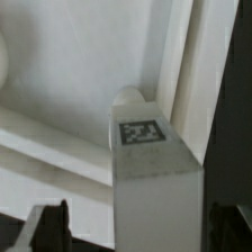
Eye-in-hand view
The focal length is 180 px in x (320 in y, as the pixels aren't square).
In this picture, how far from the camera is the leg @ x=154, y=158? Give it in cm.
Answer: 6.7 cm
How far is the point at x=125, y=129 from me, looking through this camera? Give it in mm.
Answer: 88 mm
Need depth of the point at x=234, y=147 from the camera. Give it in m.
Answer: 0.168 m
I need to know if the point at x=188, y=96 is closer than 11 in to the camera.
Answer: Yes
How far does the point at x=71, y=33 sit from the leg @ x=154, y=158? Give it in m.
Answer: 0.102 m
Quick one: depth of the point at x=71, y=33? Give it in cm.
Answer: 14.0 cm
